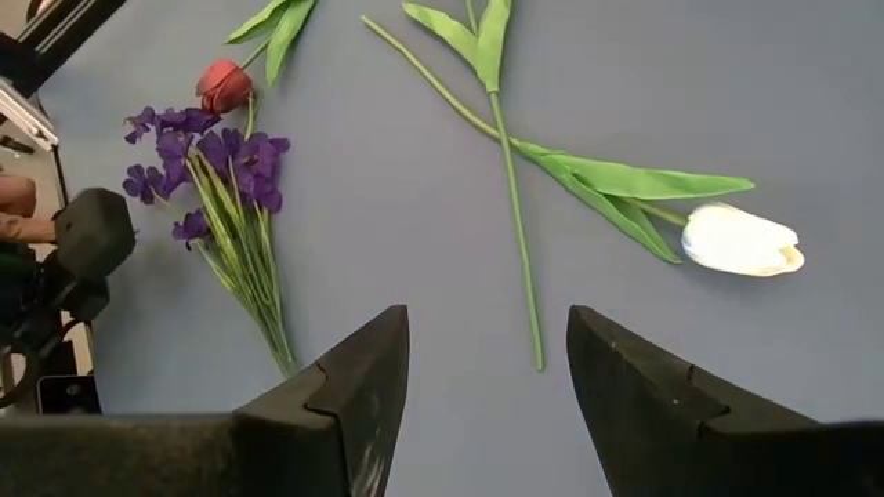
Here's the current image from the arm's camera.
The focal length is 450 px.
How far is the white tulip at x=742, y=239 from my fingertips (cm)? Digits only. 14.3
